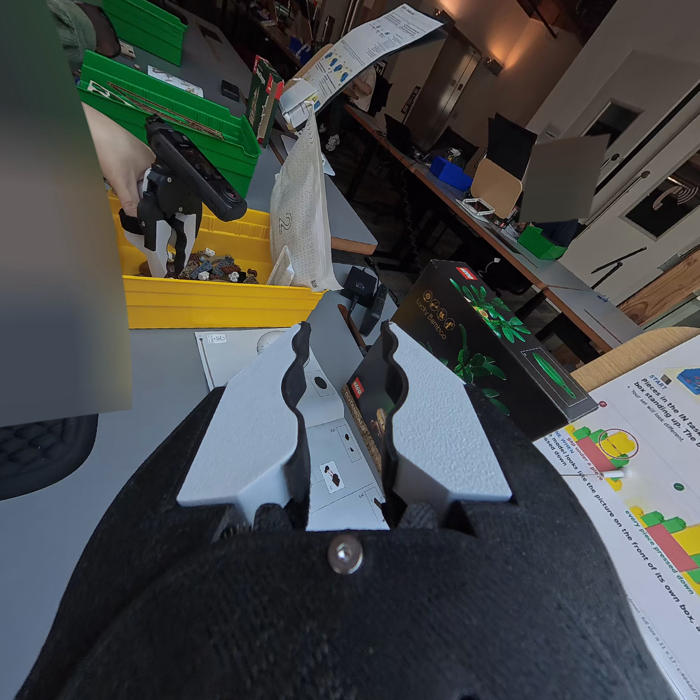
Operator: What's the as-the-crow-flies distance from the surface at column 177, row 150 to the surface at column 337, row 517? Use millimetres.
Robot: 459 millimetres
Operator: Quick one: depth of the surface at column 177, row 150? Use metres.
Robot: 0.324 metres
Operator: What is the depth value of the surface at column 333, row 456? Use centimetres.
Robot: 40.4 centimetres
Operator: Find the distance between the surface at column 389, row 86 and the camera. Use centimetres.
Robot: 387.3 centimetres
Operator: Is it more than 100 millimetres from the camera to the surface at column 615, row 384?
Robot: Yes
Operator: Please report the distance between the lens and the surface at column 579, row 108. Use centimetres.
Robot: 369.5 centimetres
